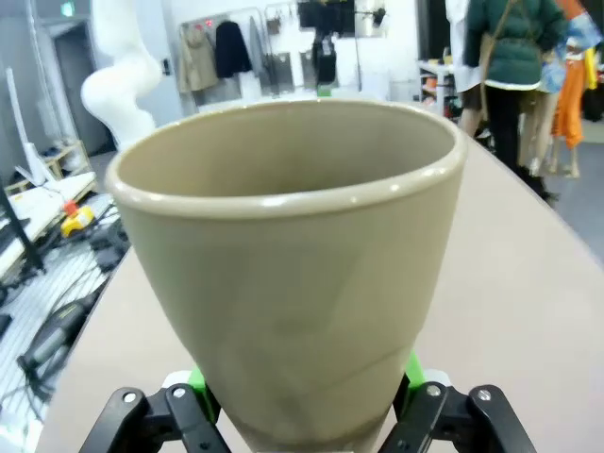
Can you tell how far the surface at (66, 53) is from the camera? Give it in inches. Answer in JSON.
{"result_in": 132.7}
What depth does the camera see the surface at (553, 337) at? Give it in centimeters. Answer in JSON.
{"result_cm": 23.6}
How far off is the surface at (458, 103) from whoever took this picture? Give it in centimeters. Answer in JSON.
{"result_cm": 249.8}
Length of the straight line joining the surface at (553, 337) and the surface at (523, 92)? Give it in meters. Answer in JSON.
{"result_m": 1.802}
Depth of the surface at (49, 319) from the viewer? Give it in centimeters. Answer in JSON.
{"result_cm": 51.8}
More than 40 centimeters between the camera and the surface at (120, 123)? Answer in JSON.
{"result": true}
